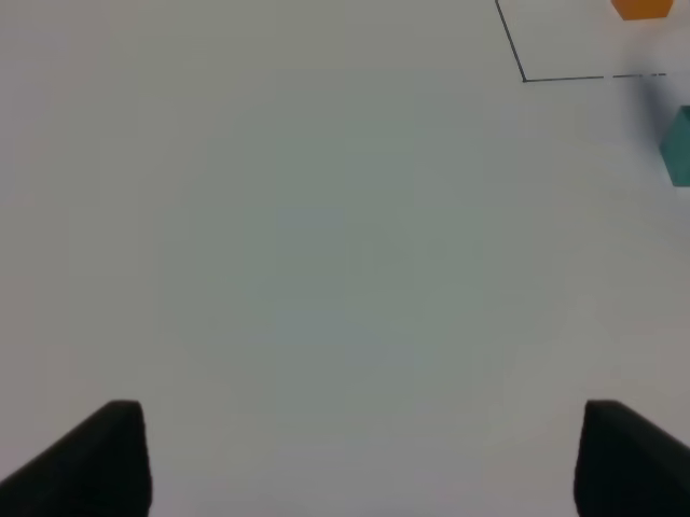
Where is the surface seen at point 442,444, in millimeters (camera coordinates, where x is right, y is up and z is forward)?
(51, -97, 338)

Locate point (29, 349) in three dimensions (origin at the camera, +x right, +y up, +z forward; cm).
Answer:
(-17.9, -5.4, 37.7)

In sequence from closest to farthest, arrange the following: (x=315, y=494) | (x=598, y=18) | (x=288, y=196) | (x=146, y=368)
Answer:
(x=315, y=494) < (x=146, y=368) < (x=288, y=196) < (x=598, y=18)

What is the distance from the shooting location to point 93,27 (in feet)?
1.941

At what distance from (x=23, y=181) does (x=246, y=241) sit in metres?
0.171

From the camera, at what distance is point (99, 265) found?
416 millimetres

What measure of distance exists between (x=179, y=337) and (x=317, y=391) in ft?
0.289

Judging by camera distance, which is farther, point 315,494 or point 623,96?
point 623,96

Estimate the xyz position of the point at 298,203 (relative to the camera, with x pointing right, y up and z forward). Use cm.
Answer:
(-3.1, 3.6, 45.0)

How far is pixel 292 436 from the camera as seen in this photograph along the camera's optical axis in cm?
34.1

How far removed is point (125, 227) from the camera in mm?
437

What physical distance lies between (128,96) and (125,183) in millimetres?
101

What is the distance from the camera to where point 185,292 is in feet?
1.319

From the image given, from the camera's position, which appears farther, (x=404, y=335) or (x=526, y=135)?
(x=526, y=135)

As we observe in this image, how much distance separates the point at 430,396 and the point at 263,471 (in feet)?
0.315

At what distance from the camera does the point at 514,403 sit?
1.157ft

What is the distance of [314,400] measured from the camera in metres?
0.355

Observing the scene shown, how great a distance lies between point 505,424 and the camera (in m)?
0.345

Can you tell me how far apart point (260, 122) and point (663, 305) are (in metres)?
0.308

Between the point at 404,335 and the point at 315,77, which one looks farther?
the point at 315,77

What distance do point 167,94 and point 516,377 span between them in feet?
1.146

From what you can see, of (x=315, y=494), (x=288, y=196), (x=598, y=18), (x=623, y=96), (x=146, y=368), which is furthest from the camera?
(x=598, y=18)

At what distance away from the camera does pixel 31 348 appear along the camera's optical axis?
37.7cm
